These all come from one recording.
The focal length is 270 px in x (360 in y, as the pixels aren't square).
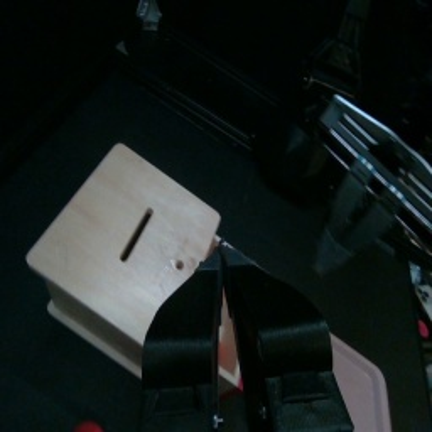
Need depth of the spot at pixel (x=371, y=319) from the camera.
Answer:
The estimated depth of the spot at pixel (x=371, y=319) from the camera is 18.5 inches.
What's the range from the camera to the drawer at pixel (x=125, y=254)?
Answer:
The depth of the drawer at pixel (x=125, y=254) is 10.4 inches.
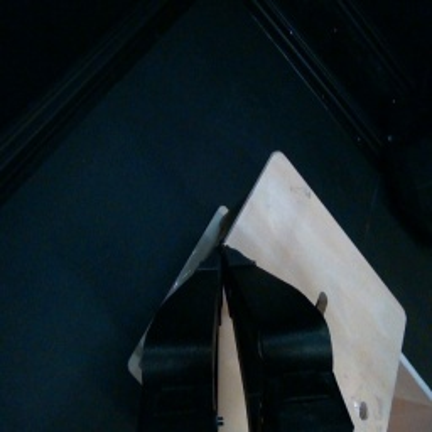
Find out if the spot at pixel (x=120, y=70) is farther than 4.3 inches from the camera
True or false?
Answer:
true
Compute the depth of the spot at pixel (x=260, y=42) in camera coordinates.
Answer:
The spot at pixel (x=260, y=42) is at a depth of 13.6 inches.
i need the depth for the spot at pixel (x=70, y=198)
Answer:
Along the camera's viewing axis, the spot at pixel (x=70, y=198) is 8.6 inches out.
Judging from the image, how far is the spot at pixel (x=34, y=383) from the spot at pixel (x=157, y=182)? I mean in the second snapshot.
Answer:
The vector from the spot at pixel (x=34, y=383) to the spot at pixel (x=157, y=182) has a length of 5.9 inches.
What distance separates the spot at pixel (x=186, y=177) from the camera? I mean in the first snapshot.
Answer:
The distance between the lens and the spot at pixel (x=186, y=177) is 18.0 inches.
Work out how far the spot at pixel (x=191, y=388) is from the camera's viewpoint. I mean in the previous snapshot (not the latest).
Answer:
The spot at pixel (x=191, y=388) sits 2.8 inches from the camera.
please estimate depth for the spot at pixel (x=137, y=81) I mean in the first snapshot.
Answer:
The spot at pixel (x=137, y=81) appears at a camera distance of 20.3 inches.
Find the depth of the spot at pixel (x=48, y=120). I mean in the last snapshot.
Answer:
The camera sees the spot at pixel (x=48, y=120) at a depth of 8.7 inches.
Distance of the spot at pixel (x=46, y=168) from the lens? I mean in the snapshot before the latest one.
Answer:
Measured from the camera, the spot at pixel (x=46, y=168) is 15.0 inches away.
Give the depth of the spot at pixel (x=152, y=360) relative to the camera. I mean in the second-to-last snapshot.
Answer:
Looking through the camera, the spot at pixel (x=152, y=360) is about 2.8 inches away.
